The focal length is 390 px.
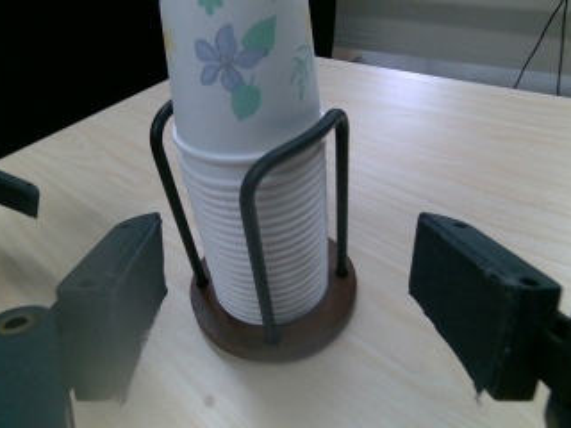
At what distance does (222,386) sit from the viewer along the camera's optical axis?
0.21 m

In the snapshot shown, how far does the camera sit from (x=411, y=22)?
159.7 cm

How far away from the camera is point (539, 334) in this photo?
0.07m

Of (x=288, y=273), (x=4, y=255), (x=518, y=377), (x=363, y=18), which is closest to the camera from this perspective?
(x=518, y=377)

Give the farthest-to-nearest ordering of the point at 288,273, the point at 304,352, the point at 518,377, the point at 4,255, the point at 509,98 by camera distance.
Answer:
the point at 509,98
the point at 4,255
the point at 304,352
the point at 288,273
the point at 518,377

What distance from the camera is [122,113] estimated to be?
49.7cm

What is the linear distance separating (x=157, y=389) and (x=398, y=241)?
7.31 inches

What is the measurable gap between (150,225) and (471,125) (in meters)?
0.39

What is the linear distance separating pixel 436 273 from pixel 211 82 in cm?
10.1

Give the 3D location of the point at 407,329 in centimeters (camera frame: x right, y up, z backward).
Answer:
(7.0, -6.7, -23.1)

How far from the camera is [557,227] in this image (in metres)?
0.28

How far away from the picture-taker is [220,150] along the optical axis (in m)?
0.16

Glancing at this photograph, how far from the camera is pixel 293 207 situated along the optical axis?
7.05 inches

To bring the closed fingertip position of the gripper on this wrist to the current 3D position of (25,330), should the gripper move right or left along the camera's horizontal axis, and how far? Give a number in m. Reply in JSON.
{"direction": "left", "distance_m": 0.039}

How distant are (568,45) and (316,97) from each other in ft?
5.15

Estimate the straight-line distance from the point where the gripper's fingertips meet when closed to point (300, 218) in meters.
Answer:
0.07

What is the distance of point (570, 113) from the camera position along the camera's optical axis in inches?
15.71

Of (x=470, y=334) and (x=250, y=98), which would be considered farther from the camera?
(x=250, y=98)

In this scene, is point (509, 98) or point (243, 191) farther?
point (509, 98)

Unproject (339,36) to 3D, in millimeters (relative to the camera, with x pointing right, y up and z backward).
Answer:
(250, 828, -1825)

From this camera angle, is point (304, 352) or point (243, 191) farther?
point (304, 352)

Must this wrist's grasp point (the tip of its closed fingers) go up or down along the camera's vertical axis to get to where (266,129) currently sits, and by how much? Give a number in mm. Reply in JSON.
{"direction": "up", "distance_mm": 40}

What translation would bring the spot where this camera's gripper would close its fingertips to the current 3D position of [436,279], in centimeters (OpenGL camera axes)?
(3.5, -0.9, 2.0)

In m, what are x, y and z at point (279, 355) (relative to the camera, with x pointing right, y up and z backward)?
(-0.004, -0.078, -0.213)

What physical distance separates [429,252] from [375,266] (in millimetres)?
177

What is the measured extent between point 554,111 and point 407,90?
14.5 centimetres

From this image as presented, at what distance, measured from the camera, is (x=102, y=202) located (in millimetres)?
349
